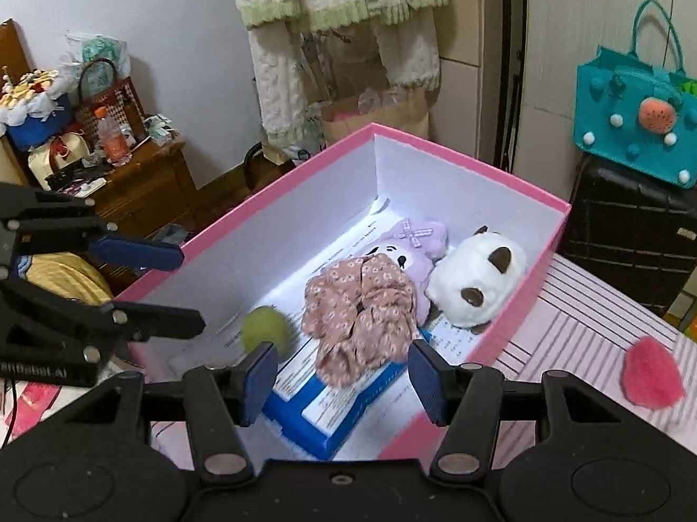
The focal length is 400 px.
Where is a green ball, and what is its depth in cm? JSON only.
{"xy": [266, 323], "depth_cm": 31.5}
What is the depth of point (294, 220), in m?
0.35
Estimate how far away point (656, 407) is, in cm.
22.9
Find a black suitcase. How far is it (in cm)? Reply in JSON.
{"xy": [639, 232], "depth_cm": 66.7}
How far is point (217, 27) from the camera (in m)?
1.20
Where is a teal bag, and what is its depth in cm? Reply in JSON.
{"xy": [645, 117], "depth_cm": 53.0}
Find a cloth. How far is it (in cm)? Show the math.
Location: (360, 306)
Endpoints: (342, 260), (378, 368)
Apparent span = √((378 − 342)² + (368 − 260)²) = 114 px
Actual span ≈ 8.5 cm
Distance from the camera = focal length × actual span ÷ apparent span = 400 × 8.5 ÷ 114 = 29.8 cm
